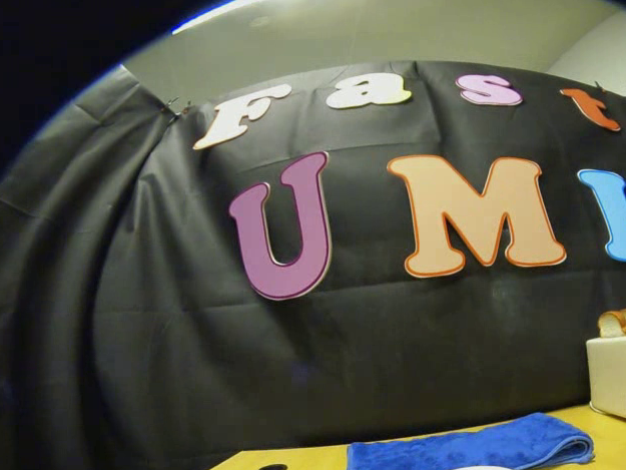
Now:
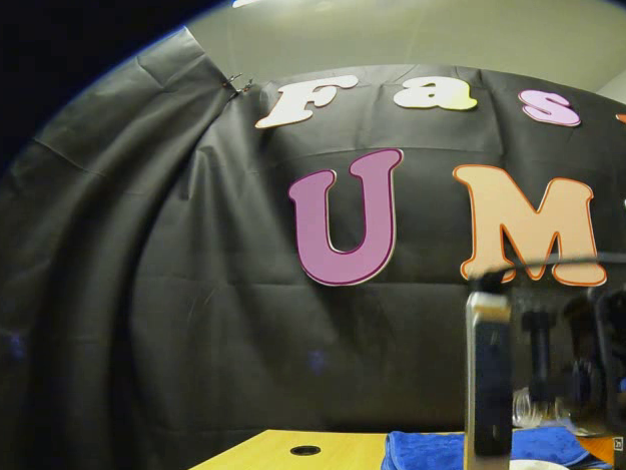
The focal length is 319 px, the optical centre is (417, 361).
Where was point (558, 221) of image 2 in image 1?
[506, 202]
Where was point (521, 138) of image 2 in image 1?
[460, 123]
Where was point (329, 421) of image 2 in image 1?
[297, 437]
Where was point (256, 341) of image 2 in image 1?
[216, 364]
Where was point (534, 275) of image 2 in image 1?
[485, 261]
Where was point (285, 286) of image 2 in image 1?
[237, 306]
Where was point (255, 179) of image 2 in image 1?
[198, 202]
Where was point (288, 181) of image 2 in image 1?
[228, 199]
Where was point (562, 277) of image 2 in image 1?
[517, 259]
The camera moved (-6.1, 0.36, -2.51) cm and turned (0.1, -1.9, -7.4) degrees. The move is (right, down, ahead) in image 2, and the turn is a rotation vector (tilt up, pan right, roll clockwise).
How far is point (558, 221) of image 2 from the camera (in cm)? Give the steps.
Same point in image 1: (506, 202)
Lens distortion: too large to triangulate
Estimated depth ≈ 60.7 cm
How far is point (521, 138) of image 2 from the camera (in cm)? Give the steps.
Same point in image 1: (460, 123)
Lens distortion: too large to triangulate
Estimated depth ≈ 60.6 cm
